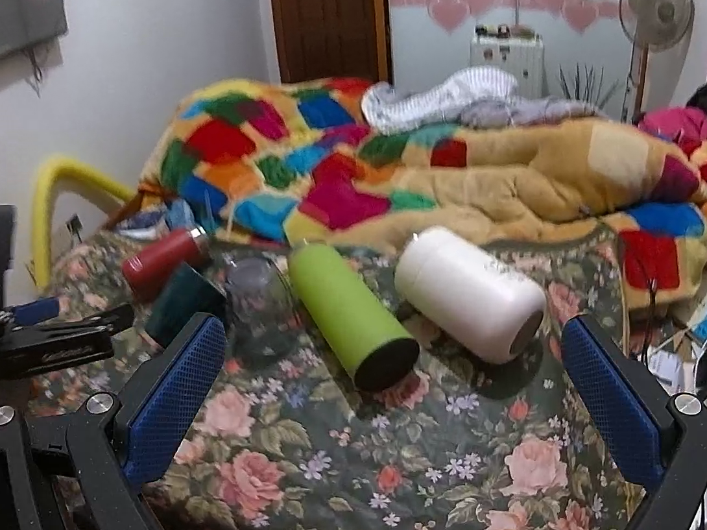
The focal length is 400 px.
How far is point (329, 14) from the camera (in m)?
2.567
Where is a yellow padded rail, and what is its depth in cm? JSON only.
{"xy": [43, 220], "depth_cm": 97.6}
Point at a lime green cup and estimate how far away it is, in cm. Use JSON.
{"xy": [357, 316], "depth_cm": 32.9}
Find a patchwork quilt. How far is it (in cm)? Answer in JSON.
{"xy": [402, 174], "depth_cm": 81.2}
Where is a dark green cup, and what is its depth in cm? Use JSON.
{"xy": [181, 303], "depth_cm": 35.4}
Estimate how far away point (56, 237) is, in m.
1.078
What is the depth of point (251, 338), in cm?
36.0
